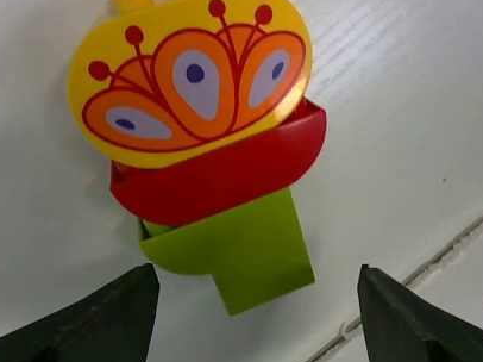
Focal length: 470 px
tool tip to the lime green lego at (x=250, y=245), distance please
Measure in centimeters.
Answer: It's 1.1 cm.
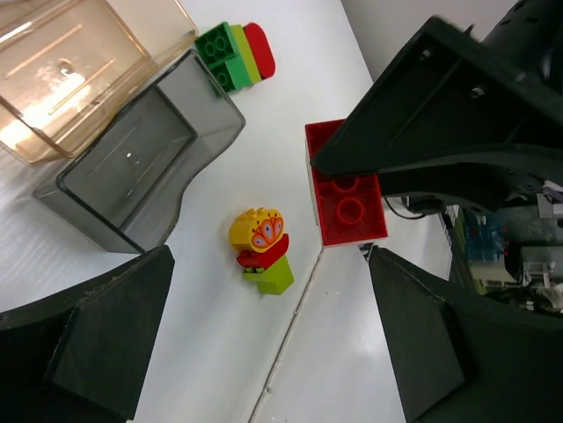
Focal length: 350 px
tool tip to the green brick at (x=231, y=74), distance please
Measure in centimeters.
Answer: It's 27.6 cm.
